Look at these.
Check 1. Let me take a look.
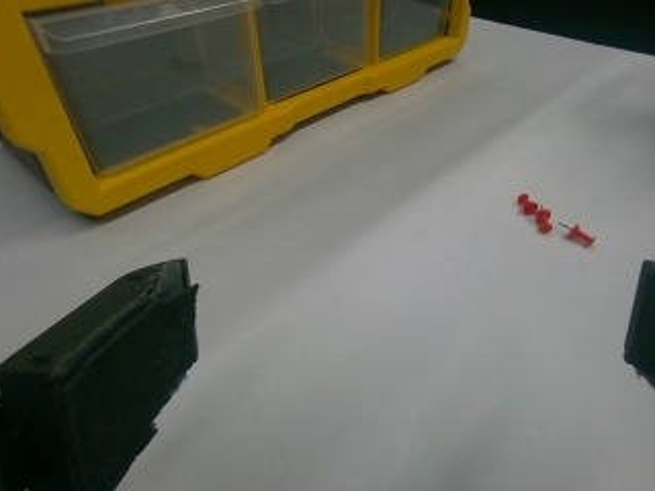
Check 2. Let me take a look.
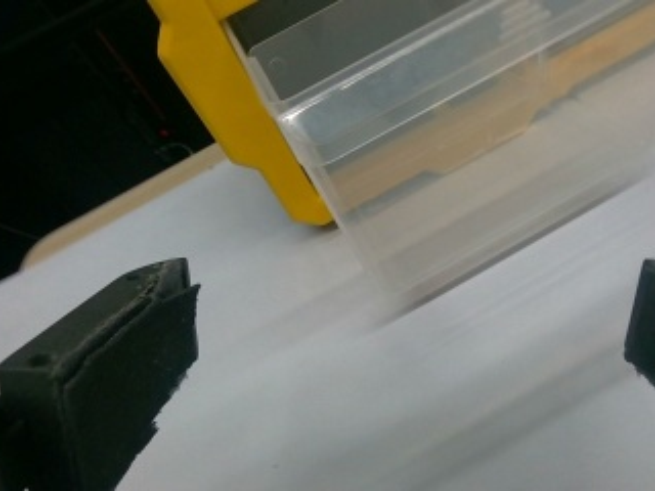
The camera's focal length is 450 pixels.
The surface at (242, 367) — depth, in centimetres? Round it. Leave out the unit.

20

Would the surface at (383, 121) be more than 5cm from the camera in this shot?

yes

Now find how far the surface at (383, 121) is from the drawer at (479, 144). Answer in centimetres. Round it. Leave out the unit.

5

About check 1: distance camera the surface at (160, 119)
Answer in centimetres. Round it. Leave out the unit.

26

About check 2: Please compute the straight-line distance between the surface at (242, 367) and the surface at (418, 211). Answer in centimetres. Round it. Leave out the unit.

11

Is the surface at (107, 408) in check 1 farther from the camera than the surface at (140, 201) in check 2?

no

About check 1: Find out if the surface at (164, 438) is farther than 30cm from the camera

no

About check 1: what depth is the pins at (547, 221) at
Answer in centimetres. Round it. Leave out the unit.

25

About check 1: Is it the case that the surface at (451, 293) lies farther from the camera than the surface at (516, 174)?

no

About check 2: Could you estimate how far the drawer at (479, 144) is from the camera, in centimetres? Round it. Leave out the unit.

13

